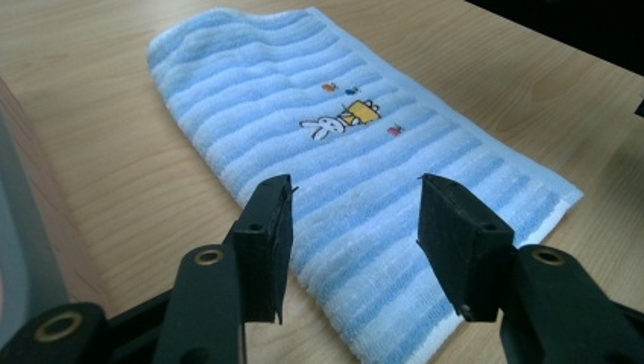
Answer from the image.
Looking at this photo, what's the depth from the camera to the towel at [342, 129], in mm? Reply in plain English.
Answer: The towel at [342, 129] lies at roughly 216mm from the camera.
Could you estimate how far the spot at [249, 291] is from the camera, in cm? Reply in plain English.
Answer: The distance between the lens and the spot at [249, 291] is 7.4cm.
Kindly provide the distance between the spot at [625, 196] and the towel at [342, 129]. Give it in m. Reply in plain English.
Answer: The distance separating the spot at [625, 196] and the towel at [342, 129] is roughly 0.187m.
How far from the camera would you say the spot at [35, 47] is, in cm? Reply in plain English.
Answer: The spot at [35, 47] sits 27.1cm from the camera.
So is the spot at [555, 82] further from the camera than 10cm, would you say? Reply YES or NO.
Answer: YES
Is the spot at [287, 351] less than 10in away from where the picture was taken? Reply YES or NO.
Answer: YES
